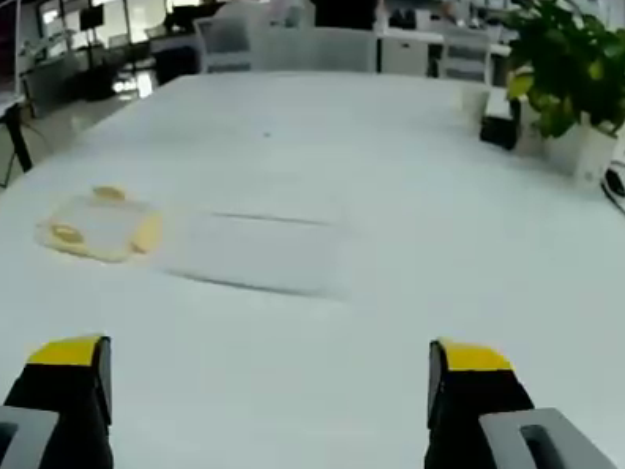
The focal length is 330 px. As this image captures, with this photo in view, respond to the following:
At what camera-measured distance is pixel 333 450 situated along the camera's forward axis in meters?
0.19

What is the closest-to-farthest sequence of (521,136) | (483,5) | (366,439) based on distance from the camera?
(366,439) < (521,136) < (483,5)

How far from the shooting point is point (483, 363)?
9.4cm

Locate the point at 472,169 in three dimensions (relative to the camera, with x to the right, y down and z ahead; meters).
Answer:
(0.262, -0.096, 0.492)

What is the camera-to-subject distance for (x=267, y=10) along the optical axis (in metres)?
2.08

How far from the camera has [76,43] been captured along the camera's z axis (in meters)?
3.72

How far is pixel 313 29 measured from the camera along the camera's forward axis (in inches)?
39.70

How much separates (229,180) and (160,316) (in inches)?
9.64

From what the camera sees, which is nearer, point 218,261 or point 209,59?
point 218,261

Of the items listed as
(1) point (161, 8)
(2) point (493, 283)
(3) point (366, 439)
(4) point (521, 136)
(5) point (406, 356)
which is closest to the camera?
(3) point (366, 439)

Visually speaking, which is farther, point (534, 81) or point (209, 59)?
point (209, 59)

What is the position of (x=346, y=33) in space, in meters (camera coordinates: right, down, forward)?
(0.137, -0.681, 1.002)

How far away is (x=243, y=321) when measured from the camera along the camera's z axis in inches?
10.96

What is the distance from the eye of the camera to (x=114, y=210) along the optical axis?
1.311 ft

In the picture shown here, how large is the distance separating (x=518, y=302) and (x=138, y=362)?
35.2 cm

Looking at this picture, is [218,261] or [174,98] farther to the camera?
[174,98]

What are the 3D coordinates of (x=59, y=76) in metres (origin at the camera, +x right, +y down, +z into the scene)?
(-3.775, -2.319, 3.547)

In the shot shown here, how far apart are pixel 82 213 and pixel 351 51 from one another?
1.00m

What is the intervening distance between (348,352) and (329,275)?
0.287 feet

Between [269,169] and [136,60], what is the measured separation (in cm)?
531.4

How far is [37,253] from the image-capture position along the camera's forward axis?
32.5 centimetres

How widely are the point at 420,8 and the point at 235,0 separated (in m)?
3.72

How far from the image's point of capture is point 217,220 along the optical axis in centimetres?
39.1
